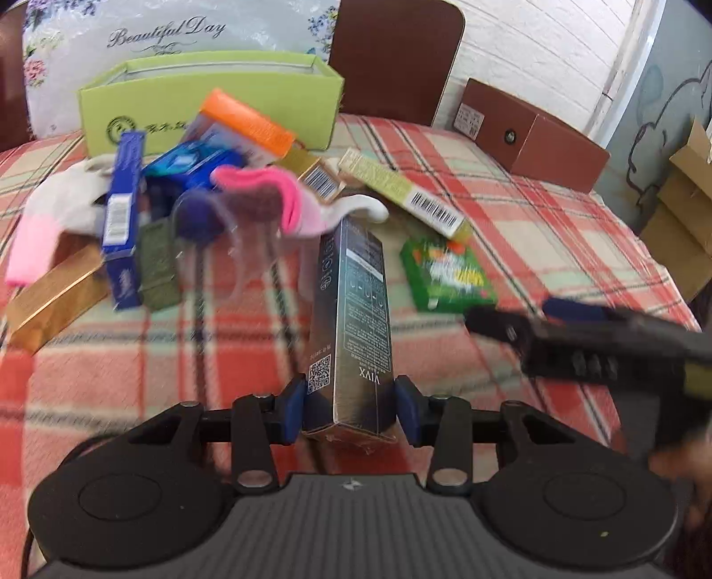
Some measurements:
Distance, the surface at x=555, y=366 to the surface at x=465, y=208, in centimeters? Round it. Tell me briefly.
They're about 26 cm apart.
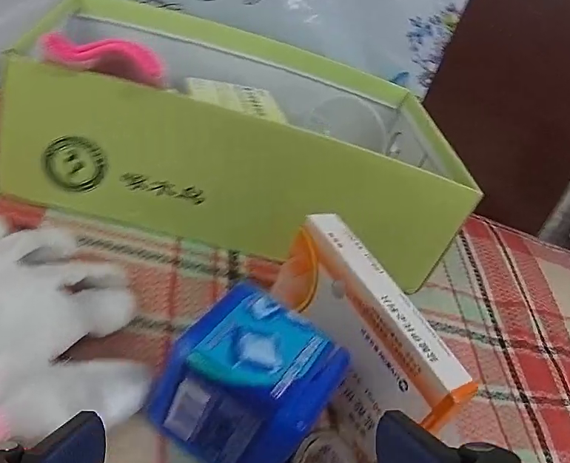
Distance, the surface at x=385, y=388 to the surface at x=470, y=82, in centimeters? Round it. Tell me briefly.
They're about 33 cm apart.
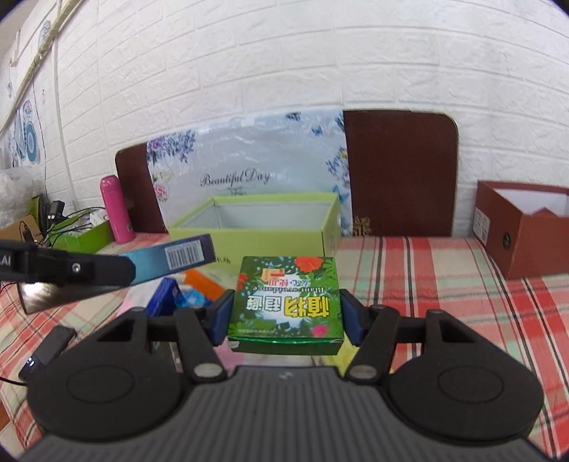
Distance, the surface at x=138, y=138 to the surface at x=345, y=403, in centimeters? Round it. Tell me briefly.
They're about 76 cm apart.
